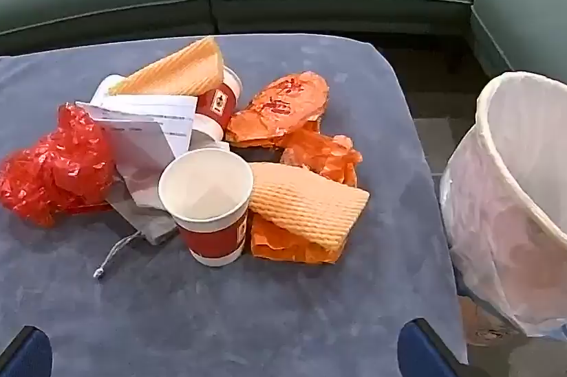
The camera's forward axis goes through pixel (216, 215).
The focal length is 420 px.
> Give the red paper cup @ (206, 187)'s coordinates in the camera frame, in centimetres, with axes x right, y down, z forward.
(-1.1, -0.9, 30.9)
